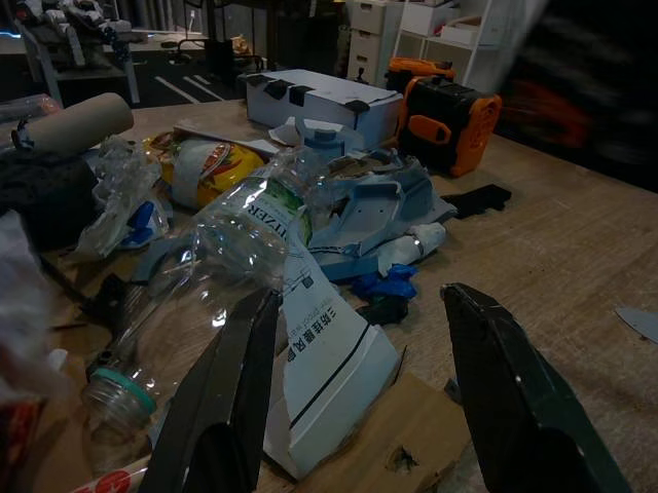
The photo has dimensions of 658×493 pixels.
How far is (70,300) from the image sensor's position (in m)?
0.223

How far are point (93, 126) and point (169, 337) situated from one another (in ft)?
0.830

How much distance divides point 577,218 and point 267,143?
0.993 ft

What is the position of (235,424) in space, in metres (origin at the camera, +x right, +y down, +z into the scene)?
(-0.016, 0.029, 0.068)

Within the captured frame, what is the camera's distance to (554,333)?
0.245 m

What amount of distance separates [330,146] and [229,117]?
18.5cm

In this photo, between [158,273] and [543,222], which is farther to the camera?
[543,222]

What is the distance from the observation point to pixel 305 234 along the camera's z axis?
10.31 inches

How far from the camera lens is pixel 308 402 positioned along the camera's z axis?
0.549 feet

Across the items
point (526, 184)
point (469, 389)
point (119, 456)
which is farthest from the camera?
point (526, 184)

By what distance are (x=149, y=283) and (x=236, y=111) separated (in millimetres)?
376

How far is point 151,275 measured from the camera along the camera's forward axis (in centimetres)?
24.0

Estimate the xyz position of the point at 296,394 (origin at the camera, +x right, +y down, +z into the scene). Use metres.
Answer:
(-0.014, 0.059, 0.166)

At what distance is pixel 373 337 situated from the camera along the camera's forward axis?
8.19 inches

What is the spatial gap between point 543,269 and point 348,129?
0.228 metres

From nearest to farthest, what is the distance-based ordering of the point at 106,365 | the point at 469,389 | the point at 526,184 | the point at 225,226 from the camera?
the point at 469,389
the point at 106,365
the point at 225,226
the point at 526,184

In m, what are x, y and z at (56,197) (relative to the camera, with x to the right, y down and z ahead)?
(-0.160, -0.028, 0.240)

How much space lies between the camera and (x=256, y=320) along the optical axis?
89mm

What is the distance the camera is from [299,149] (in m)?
0.287

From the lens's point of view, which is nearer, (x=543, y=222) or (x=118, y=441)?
(x=118, y=441)

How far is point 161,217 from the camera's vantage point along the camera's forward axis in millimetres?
288

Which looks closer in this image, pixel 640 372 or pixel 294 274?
pixel 294 274

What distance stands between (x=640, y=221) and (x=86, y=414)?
0.453m
